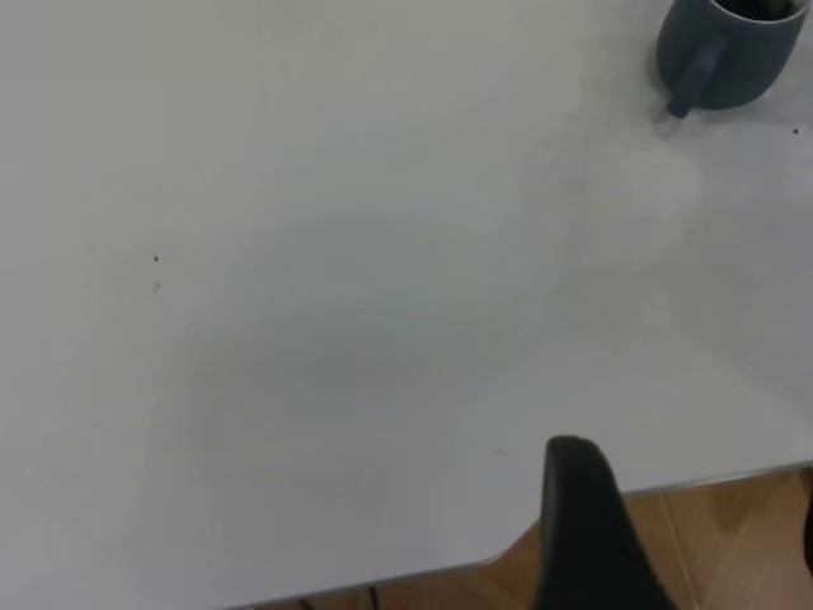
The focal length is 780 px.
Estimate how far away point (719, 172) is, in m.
0.58
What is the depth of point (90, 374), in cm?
50.5
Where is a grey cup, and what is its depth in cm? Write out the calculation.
Position in the image: (733, 52)
Edge pixels: (656, 59), (788, 59)
Span in pixels = 788 − 656 = 132 px
Physical span ≈ 9.3 cm
Distance = focal length × physical span ÷ span in pixels = 780 × 9.3 ÷ 132 = 55.0 cm
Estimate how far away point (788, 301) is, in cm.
53.5
